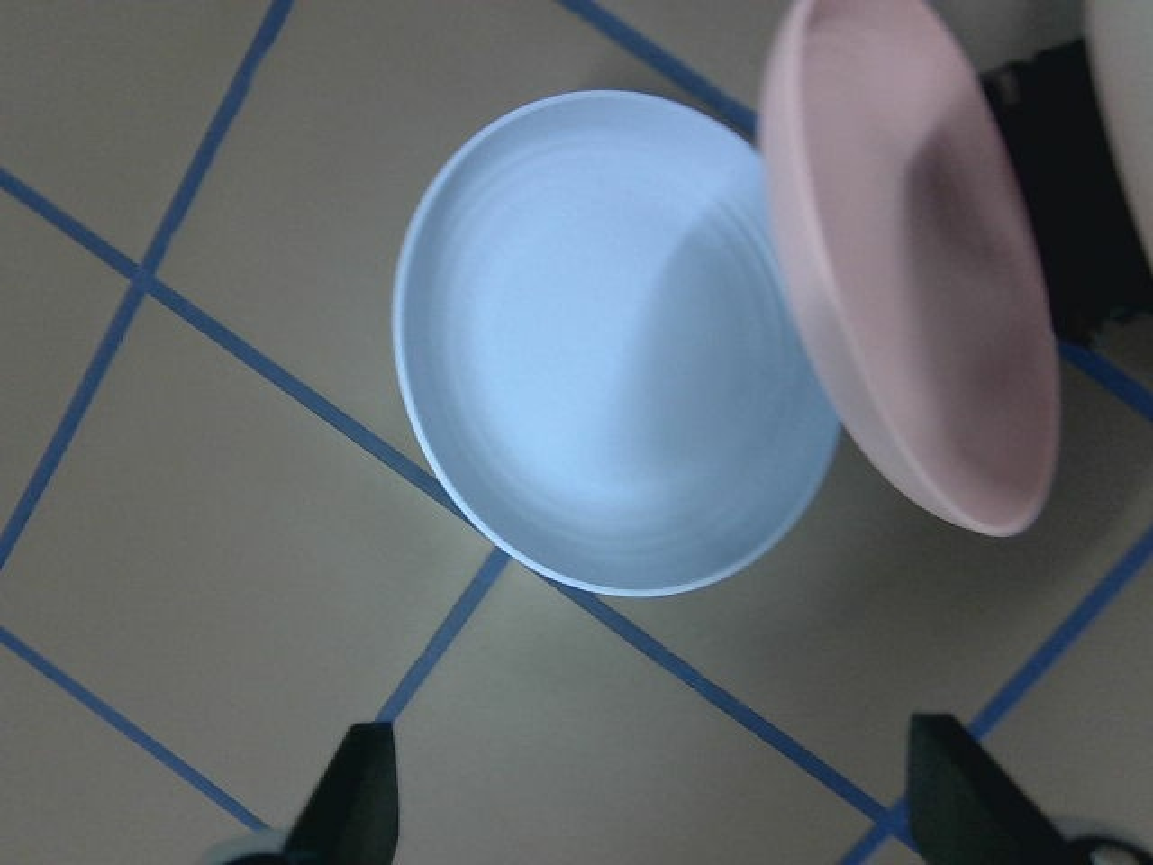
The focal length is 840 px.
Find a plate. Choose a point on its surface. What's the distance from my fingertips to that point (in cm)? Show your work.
Where the fingertips would meet: at (646, 735), depth ~ 16.0 cm
Plate: at (618, 406), depth ~ 38.4 cm
Forward = object depth - fingertip depth = 38.4 - 16.0 = 22.4 cm
Right of the fingertips ~ 0.5 cm
Down from the fingertips ~ -7.1 cm
Distance = sqrt(forward**2 + right**2 + down**2) = sqrt(22.4**2 + 0.5**2 + (-7.1)**2) = 23.5 cm
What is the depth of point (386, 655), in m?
0.454
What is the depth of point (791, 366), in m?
0.371
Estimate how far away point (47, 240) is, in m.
0.435
